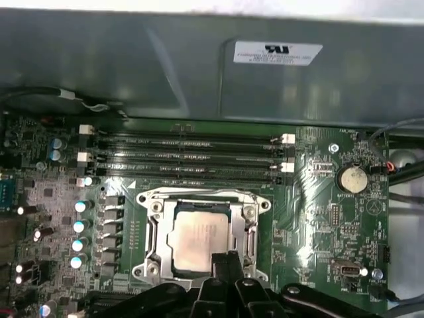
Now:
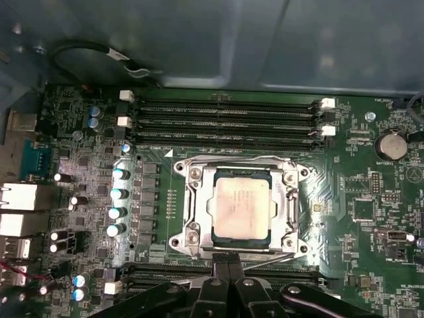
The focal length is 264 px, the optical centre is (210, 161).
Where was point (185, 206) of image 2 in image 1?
[146, 238]
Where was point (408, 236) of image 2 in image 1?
[361, 270]
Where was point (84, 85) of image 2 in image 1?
[44, 118]
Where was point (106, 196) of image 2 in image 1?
[71, 227]
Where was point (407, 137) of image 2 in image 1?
[370, 169]
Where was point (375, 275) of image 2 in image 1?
hidden
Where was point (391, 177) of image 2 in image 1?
[351, 209]
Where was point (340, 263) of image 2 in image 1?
hidden
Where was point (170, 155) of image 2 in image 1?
[133, 186]
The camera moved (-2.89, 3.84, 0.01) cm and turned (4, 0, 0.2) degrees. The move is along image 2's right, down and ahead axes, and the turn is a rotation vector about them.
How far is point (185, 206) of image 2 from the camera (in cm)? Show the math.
Match in image 1: (146, 238)
Lens distortion: small
With the camera's turn undone = (146, 238) rotated by (-4, 0, -0.2) degrees = (145, 259)
Disparity in y = 259 − 206 = 53 px
Pixels from centre = 259 − 161 = 98 px
Depth = (focal length × move down − pixels from centre × move ahead) / disparity = (264 × 3.84 − 98 × 0.01) / 53 = (1013.76 − 0.98) / 53 = 1012.78 / 53 = 19.1 cm
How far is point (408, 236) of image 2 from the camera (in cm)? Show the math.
Match in image 1: (361, 270)
Lens distortion: small
With the camera's turn undone = (361, 270) rotated by (-4, 0, -0.2) degrees = (366, 292)
Disparity in y = 292 − 236 = 56 px
Pixels from centre = 292 − 161 = 131 px
Depth = (focal length × move down − pixels from centre × move ahead) / disparity = (264 × 3.84 − 131 × 0.01) / 56 = (1013.76 − 1.31) / 56 = 1012.45 / 56 = 18.1 cm
